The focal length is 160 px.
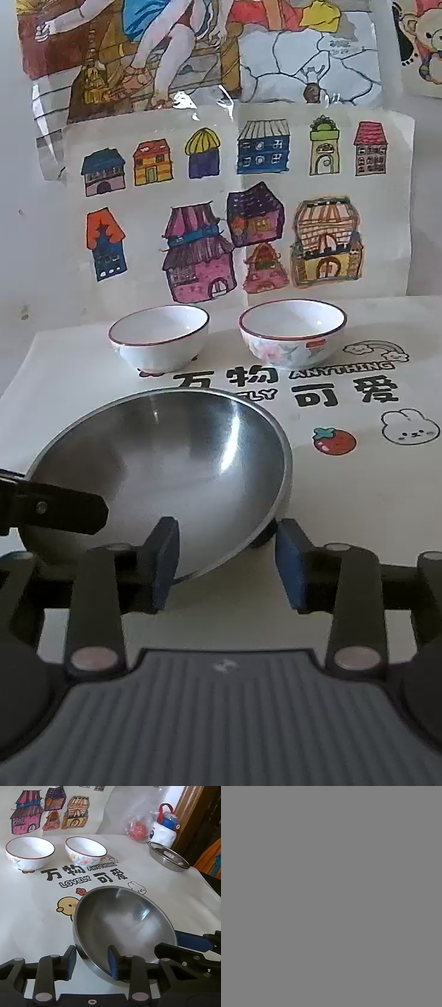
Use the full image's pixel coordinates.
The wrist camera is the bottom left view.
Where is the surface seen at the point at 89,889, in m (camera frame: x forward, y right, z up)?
(0.281, -0.036, 0.011)

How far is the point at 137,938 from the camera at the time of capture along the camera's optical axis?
194mm

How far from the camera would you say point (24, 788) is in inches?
10.27

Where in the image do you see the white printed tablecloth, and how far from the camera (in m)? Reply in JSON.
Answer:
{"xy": [2, 901], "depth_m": 0.193}

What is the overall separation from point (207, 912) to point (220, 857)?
33.38 inches

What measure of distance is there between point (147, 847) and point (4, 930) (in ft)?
1.802

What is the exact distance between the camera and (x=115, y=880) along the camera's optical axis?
33.4 centimetres

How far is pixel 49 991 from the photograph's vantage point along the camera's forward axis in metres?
0.058

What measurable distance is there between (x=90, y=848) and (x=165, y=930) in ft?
0.816

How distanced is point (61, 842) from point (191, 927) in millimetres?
358

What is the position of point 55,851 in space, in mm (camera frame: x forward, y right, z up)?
(339, -119, 101)

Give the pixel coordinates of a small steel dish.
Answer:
[167,857]

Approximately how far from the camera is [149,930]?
20.0cm

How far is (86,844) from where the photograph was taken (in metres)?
0.358

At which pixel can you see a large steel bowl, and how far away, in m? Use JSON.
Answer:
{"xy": [123, 920], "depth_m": 0.201}

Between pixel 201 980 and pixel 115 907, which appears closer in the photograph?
pixel 201 980

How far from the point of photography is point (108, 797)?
446 millimetres

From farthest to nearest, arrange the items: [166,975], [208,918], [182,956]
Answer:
[208,918] > [182,956] > [166,975]

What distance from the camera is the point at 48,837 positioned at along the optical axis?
15.12 inches
